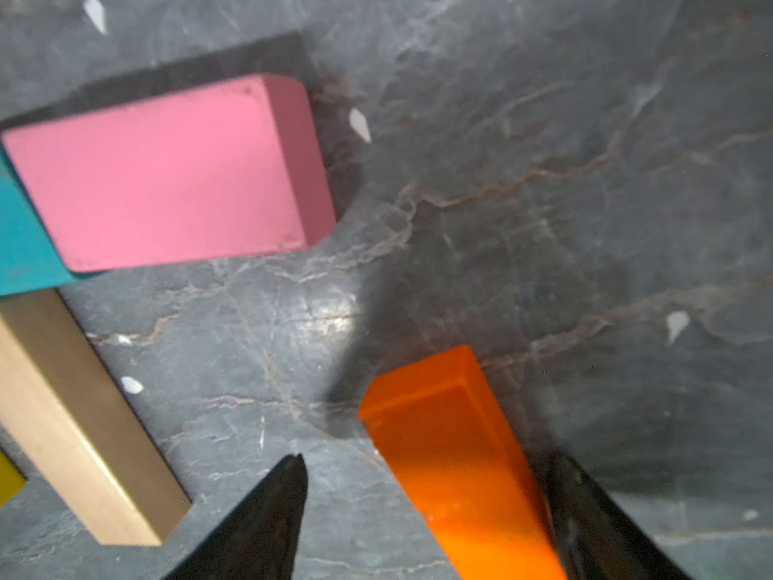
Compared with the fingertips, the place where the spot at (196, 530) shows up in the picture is lower.
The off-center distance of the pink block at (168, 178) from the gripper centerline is 0.052 meters left.
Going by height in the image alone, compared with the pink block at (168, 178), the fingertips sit lower.
